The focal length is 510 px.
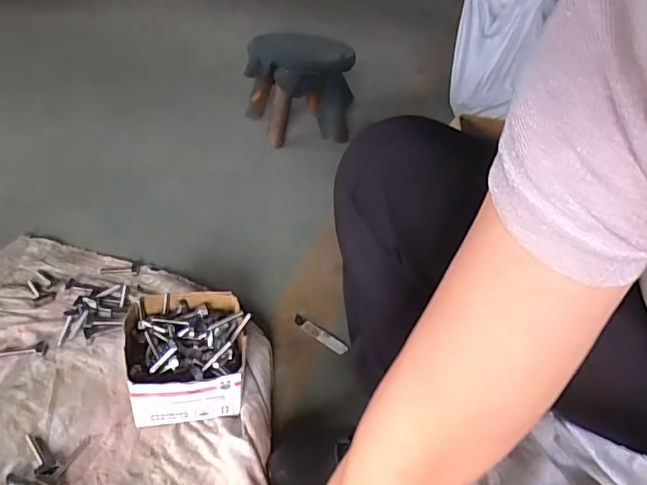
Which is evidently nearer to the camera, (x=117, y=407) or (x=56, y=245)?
(x=117, y=407)

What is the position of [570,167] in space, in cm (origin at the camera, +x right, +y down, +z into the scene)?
(9.3, -2.8, 19.2)

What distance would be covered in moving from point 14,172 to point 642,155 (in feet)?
5.555

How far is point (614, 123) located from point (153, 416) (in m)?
0.582

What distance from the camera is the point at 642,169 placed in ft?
0.587

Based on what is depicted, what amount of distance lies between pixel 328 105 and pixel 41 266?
0.816m

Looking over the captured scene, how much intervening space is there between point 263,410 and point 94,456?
198 mm

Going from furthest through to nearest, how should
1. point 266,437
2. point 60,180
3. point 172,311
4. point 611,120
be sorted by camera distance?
point 60,180 > point 172,311 > point 266,437 > point 611,120

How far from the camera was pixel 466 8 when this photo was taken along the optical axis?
5.136 ft

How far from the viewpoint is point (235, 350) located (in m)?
0.671

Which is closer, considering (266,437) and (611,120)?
(611,120)

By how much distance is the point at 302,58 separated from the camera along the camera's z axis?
122.7cm

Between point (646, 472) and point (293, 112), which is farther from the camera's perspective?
point (293, 112)

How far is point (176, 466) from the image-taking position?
58.1 centimetres

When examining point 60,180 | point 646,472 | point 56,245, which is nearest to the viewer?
point 646,472

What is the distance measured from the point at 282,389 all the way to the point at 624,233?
0.550 metres

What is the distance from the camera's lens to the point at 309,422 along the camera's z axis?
63.7cm

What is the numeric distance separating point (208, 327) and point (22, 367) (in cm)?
24.9

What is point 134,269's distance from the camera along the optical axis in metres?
0.838

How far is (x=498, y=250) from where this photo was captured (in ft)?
0.744

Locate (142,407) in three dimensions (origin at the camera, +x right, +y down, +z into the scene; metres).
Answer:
(-0.211, 0.193, 0.594)

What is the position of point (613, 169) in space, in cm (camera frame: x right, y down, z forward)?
(10.5, -2.7, 18.4)

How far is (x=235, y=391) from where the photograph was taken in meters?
0.615
